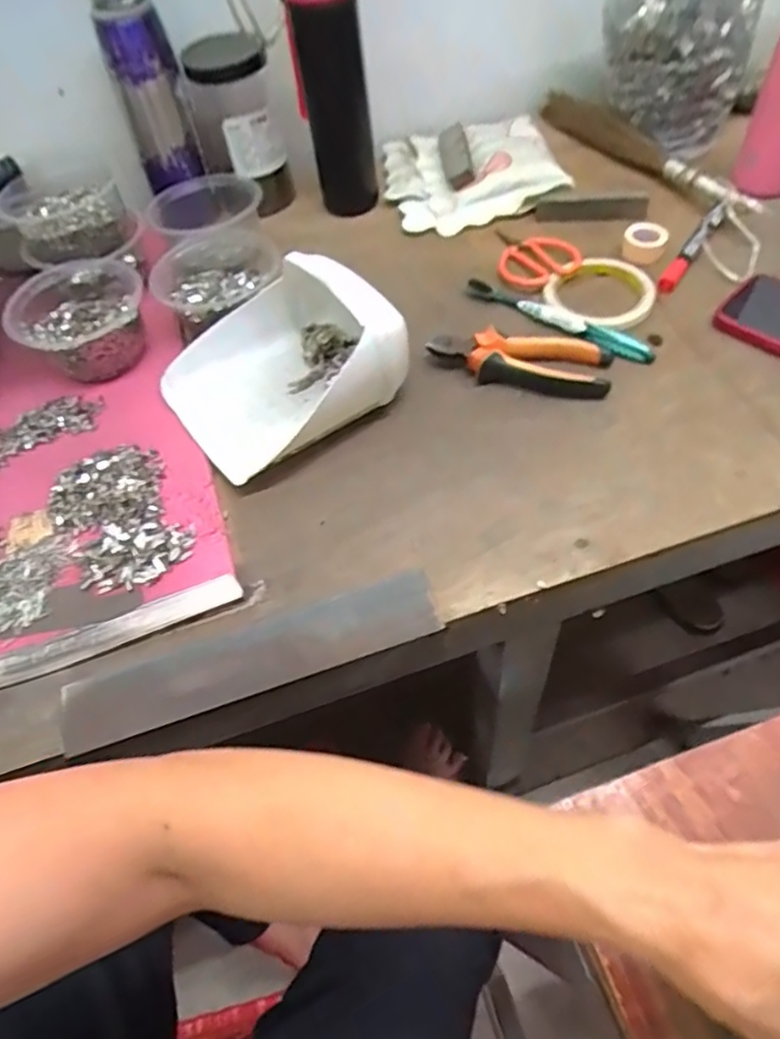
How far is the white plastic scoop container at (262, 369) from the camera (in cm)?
52.5
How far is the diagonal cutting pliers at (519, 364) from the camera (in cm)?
54.7
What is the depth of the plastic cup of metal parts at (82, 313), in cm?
58.5
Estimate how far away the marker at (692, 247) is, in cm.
61.5
